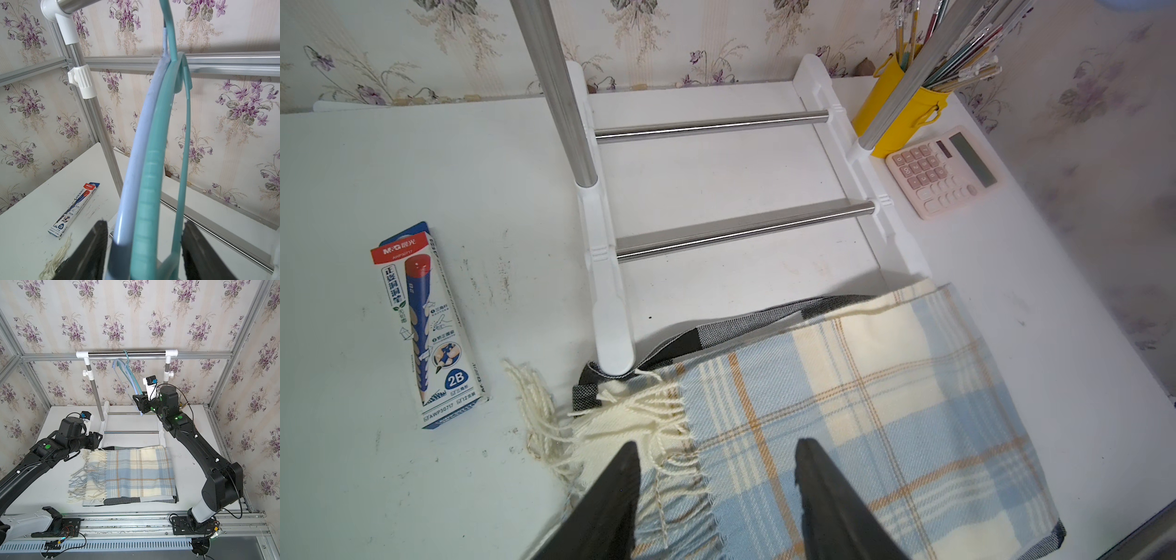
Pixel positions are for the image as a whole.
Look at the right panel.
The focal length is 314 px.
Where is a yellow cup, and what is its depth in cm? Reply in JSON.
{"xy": [915, 121], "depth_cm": 44.9}
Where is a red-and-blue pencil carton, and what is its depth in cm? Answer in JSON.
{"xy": [425, 330], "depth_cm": 29.4}
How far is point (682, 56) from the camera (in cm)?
48.1
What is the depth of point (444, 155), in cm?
37.7
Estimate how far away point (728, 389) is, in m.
0.311
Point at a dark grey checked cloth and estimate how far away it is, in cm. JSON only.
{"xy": [700, 334], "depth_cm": 34.4}
